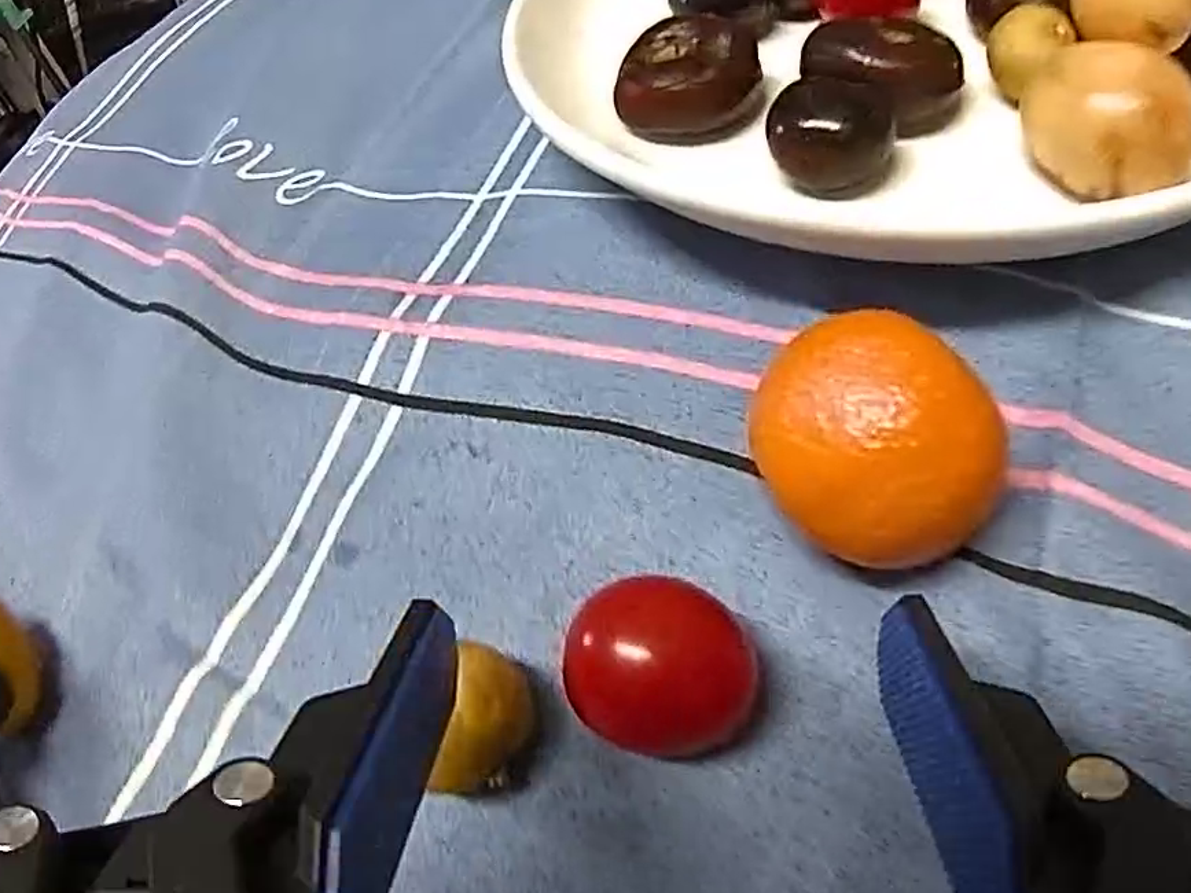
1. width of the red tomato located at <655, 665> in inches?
Roughly 1.2 inches.
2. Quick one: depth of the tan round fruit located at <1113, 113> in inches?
Roughly 6.3 inches.
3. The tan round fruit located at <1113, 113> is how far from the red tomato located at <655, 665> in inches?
Roughly 5.9 inches.
